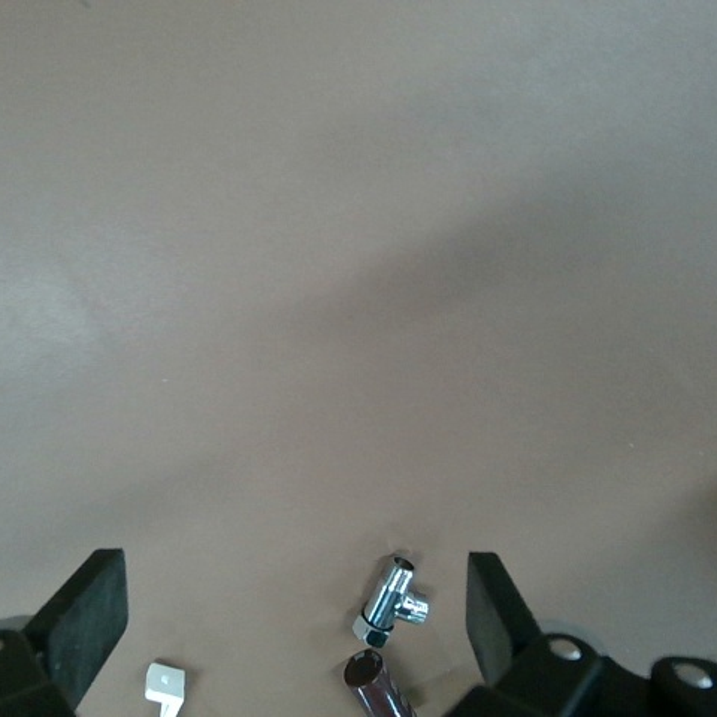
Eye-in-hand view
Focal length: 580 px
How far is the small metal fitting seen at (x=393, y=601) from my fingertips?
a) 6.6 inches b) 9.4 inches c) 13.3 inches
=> b)
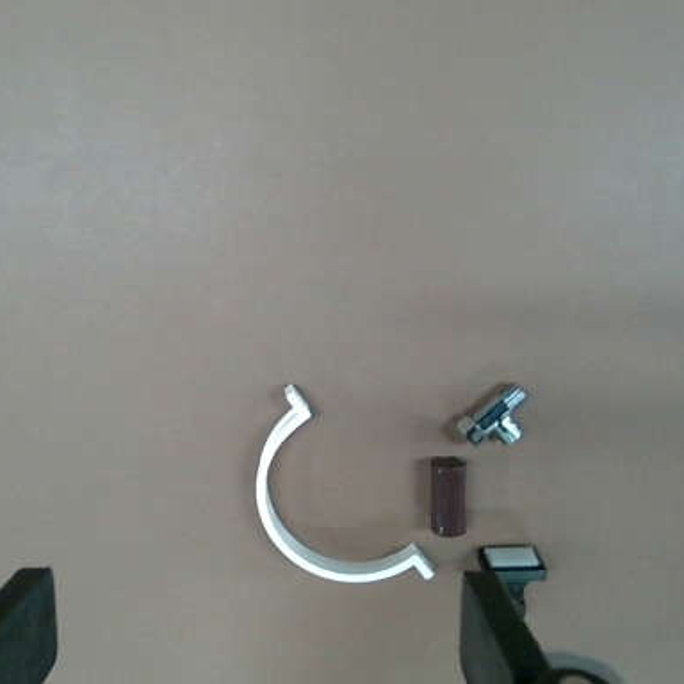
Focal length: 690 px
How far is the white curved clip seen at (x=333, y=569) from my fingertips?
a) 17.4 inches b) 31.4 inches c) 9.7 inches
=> a)
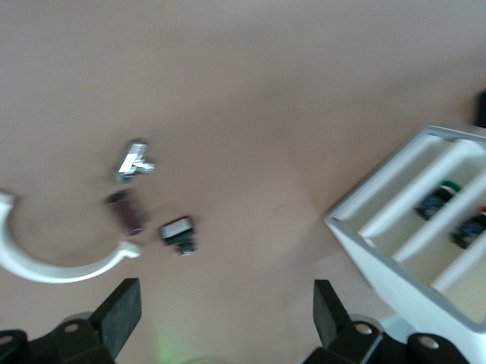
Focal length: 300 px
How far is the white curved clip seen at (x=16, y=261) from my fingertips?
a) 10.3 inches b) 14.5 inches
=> b)
